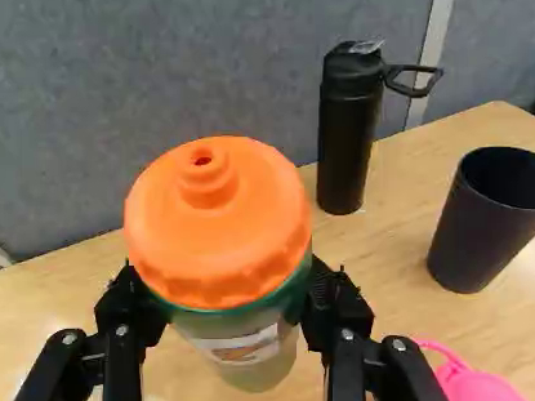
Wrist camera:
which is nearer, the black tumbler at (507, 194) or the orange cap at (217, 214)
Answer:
The orange cap.
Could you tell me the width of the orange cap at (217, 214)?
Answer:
2.5 inches.
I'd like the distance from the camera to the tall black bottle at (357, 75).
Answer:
13.3 inches.
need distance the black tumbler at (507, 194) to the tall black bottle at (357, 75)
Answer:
8.2 inches.
